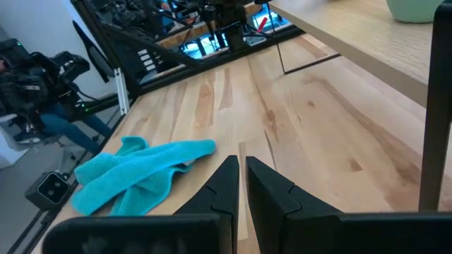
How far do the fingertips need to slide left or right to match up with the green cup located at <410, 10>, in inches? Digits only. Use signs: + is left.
-4.0

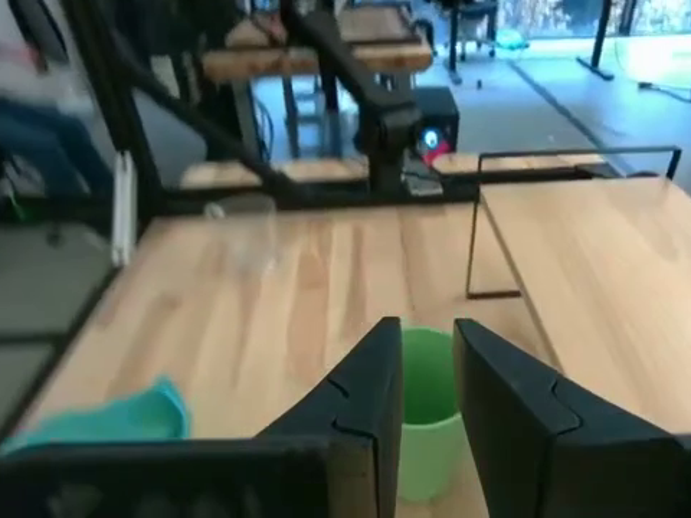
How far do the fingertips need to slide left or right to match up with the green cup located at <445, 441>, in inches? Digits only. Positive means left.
-0.9

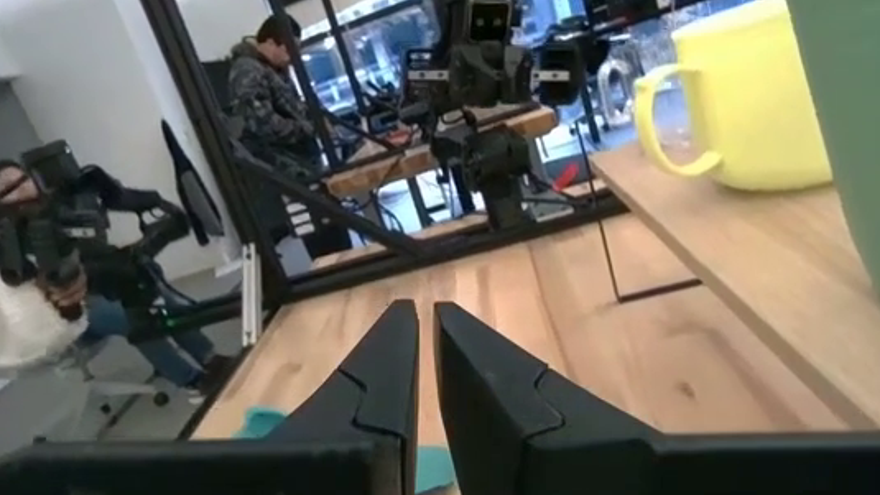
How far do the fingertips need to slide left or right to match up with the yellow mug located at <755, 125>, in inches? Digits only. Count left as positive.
-6.7

